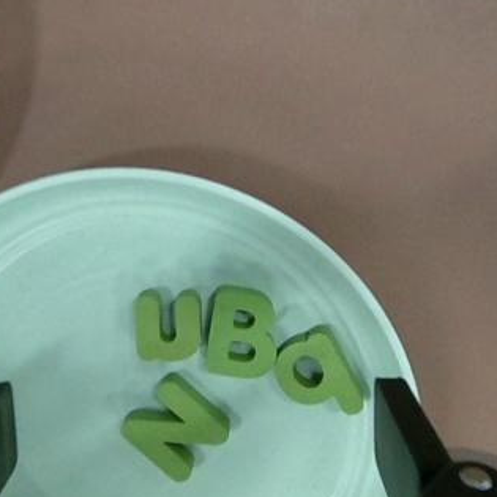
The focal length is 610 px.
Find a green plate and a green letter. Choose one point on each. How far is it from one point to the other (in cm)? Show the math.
Green plate: pixel (21, 294), depth ≈ 22.3 cm
Green letter: pixel (161, 433), depth ≈ 22.1 cm
Gap in the image plane ≈ 7.2 cm
Depth gap = 22.3 - 22.1 = 0.2 cm
Straight-line distance = sqrt(gap in the image plane^2 + depth gap^2) = sqrt(7.2^2 + 0.2^2) = 7.2 cm
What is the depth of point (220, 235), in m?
0.21
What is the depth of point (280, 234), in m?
0.20
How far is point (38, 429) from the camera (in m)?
0.23
